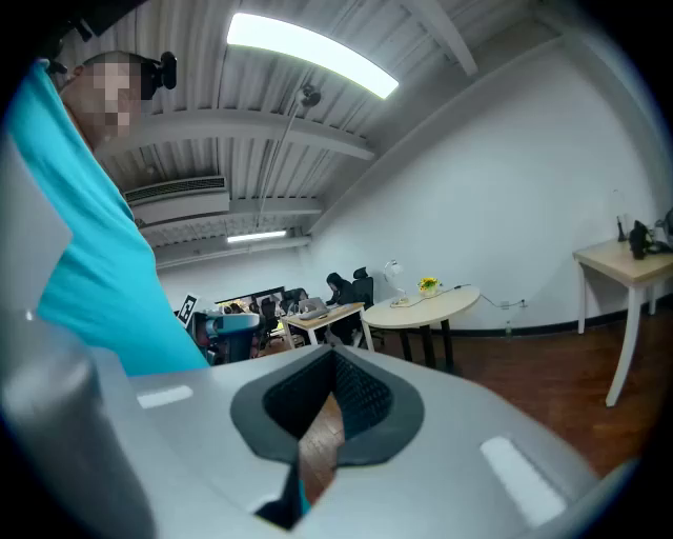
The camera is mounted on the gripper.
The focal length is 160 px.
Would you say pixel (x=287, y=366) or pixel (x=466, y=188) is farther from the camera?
pixel (x=466, y=188)
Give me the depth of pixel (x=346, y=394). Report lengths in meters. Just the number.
0.08
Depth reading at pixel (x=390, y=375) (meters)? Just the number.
0.07
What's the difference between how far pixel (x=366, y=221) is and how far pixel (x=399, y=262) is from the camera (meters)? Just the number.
0.59
